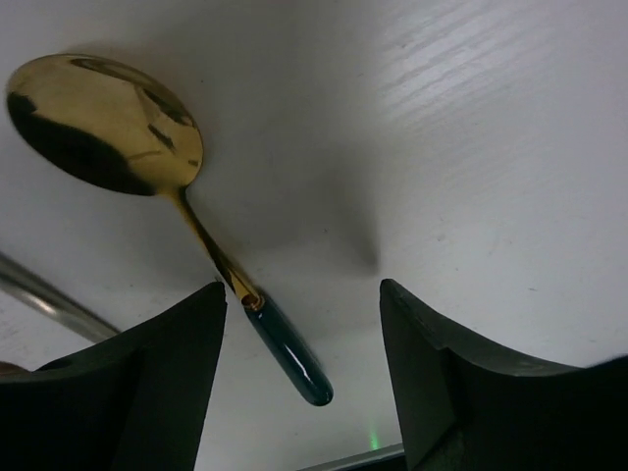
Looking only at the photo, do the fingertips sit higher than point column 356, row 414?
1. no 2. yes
2
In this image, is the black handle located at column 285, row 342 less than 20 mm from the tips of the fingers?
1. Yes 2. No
2
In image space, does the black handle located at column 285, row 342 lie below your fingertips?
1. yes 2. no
1
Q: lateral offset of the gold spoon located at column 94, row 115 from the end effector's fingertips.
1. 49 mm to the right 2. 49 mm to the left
2
